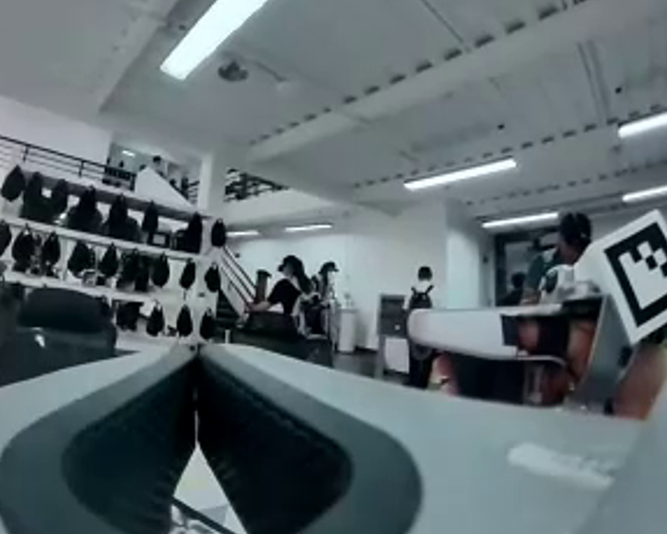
does the surface at (461, 224) sit closer to the lens than the surface at (12, 63) does Answer: No
From the surface at (56, 17), how far is the surface at (384, 302)? Report lengths in m. Answer: 5.41 m
Work out how far the surface at (307, 152) is from the camera's viewpoint. Report lengths in m. Answer: 4.16 m
By how much does the camera's distance to the surface at (82, 105) exceed its distance to the surface at (56, 17)? Report lengths in m. Answer: 1.00 m
how far away is the surface at (384, 302) from the camera in this shot
Report lengths in m. Answer: 5.67 m
What is the depth value of the surface at (370, 219)? Report lengths in m. Answer: 5.99 m
